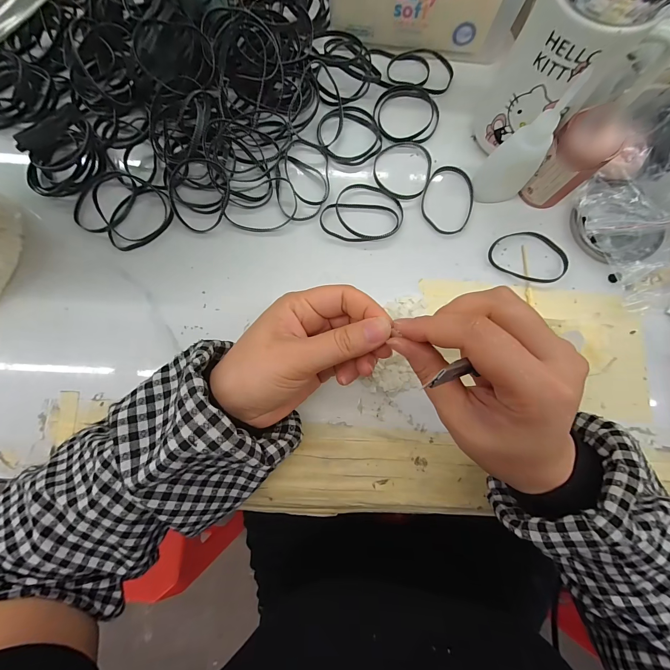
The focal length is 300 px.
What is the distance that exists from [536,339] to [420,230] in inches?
6.95

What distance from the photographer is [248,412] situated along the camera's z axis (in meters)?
0.179

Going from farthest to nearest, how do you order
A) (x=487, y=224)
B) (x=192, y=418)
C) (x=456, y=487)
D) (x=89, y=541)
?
(x=487, y=224), (x=456, y=487), (x=89, y=541), (x=192, y=418)

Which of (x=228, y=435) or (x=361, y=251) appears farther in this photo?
(x=361, y=251)

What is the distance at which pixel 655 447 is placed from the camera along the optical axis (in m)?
0.251

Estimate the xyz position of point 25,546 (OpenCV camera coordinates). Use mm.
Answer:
(-190, 130, 182)

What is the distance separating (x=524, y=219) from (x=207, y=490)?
13.87 inches

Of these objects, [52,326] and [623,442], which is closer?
[623,442]

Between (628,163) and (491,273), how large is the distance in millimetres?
156

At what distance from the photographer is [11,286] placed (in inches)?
10.57

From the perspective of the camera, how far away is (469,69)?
29.9 cm

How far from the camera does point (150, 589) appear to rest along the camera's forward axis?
1.586ft

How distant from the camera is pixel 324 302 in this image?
18.8 centimetres

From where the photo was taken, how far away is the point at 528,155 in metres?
0.235

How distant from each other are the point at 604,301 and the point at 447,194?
6.72 inches

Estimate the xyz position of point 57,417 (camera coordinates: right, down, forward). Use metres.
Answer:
(-0.241, 0.072, 0.257)

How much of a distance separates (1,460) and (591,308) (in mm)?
528

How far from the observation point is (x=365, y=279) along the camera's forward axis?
276 millimetres

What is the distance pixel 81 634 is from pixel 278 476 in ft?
0.496

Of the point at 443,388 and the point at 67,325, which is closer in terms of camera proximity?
the point at 443,388

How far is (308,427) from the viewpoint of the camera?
249 millimetres

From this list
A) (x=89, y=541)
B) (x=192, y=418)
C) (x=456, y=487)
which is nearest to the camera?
(x=192, y=418)

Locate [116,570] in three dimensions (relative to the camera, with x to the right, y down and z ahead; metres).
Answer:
(-0.149, 0.161, 0.202)
